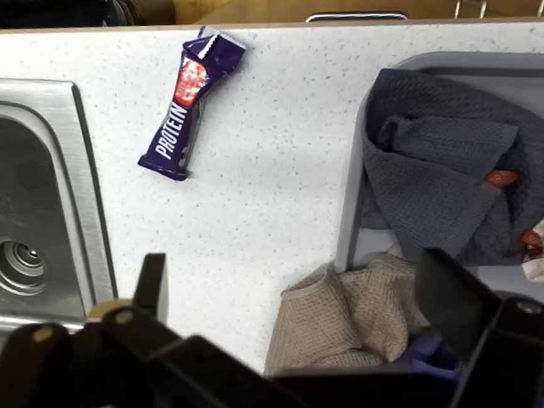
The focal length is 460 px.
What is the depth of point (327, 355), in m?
0.448
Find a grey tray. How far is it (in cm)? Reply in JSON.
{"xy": [530, 78], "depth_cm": 36.5}
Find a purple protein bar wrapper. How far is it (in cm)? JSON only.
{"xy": [213, 53], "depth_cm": 38.2}
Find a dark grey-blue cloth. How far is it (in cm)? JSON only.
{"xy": [449, 133], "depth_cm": 36.5}
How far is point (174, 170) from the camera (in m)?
0.445
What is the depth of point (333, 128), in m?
0.416
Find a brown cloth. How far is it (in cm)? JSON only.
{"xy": [348, 319], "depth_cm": 44.2}
